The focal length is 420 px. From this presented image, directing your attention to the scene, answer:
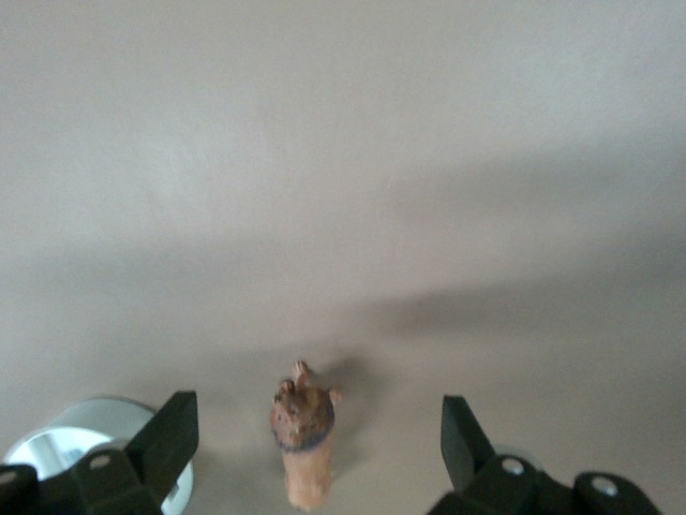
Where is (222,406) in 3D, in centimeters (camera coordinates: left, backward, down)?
(8.8, -29.4, 10.2)

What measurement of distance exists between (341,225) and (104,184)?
15.6 cm

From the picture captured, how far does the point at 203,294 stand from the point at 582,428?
27.0 cm

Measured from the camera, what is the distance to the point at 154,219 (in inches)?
10.61

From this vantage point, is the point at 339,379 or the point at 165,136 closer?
the point at 165,136

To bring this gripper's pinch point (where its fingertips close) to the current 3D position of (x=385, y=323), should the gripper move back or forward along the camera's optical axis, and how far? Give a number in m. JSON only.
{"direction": "forward", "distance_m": 0.108}

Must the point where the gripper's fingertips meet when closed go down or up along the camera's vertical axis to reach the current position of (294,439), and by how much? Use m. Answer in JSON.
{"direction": "down", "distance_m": 0.030}

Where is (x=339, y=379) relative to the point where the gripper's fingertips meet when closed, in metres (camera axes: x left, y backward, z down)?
(-0.006, -0.119, 0.017)

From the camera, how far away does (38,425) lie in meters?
0.310

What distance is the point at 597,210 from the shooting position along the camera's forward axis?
24.7 cm

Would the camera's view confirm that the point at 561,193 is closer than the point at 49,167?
Yes

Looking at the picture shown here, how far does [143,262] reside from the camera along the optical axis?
0.276 m

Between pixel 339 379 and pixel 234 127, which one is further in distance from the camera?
pixel 339 379

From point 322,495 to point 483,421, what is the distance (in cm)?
11.7

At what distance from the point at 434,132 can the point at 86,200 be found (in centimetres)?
22.7

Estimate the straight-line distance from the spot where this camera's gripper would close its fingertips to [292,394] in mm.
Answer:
65

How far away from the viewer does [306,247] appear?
0.872 feet

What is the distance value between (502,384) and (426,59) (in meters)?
0.209

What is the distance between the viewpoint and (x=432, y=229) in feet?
0.844

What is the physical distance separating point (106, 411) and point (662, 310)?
0.371 m

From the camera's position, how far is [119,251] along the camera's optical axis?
0.276m

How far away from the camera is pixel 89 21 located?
247mm

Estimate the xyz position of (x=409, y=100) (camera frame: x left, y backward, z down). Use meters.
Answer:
(-0.037, -0.242, -0.095)

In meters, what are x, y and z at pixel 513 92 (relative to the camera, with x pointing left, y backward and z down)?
(-0.096, -0.237, -0.097)

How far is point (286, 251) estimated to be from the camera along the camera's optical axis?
0.877 ft
